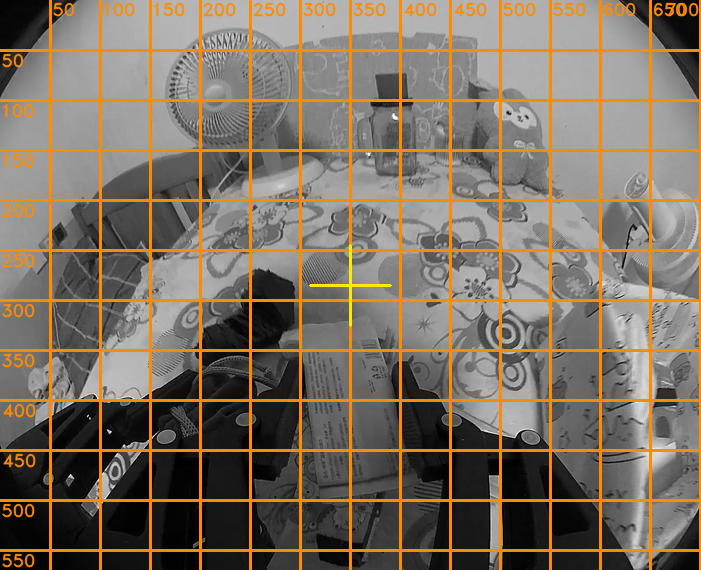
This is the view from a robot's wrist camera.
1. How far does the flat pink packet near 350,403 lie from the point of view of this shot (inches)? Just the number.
4
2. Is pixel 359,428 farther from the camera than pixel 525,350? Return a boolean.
False
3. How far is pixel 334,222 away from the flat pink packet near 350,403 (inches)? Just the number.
11
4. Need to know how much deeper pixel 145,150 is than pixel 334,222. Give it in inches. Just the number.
7
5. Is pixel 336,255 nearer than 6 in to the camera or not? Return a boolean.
False
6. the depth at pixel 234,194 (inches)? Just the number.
19
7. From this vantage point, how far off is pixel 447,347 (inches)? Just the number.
8
